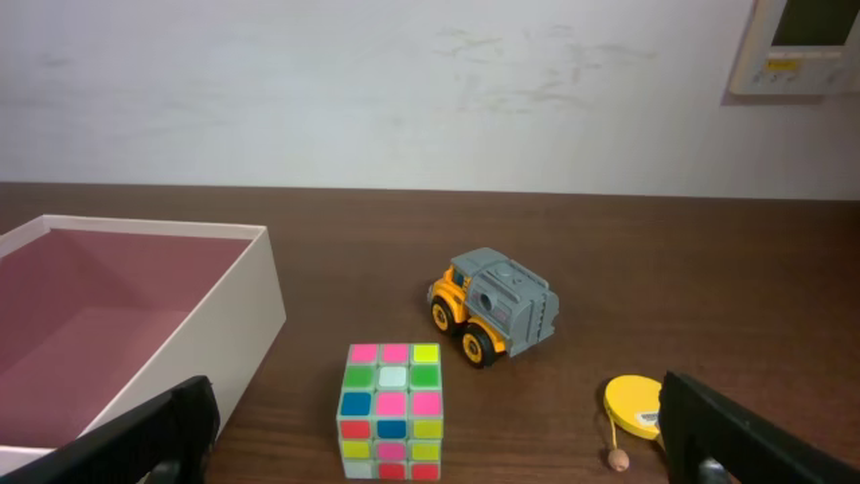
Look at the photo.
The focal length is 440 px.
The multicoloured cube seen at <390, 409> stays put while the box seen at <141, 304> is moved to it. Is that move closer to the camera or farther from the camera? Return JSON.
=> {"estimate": "closer"}
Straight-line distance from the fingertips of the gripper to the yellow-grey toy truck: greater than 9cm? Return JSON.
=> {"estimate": true}
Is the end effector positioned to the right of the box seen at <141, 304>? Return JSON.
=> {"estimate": true}
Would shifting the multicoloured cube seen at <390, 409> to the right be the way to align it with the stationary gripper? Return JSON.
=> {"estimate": true}
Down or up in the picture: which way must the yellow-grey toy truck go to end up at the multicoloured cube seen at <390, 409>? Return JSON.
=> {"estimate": "down"}
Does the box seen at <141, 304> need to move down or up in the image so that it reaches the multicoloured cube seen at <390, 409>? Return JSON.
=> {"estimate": "down"}
